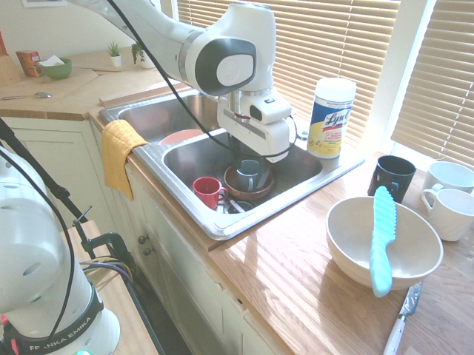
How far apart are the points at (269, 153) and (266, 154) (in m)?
0.011
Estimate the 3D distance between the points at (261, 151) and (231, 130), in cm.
10.4
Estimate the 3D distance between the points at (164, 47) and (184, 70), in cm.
6.8
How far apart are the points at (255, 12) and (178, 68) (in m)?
0.144
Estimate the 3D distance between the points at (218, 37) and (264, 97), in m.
0.140
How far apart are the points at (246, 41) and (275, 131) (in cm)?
15.3
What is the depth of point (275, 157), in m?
0.534
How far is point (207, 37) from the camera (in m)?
0.415
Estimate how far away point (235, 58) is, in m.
0.425
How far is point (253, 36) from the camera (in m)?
0.448
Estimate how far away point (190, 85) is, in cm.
46.2
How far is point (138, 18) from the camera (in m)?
0.428
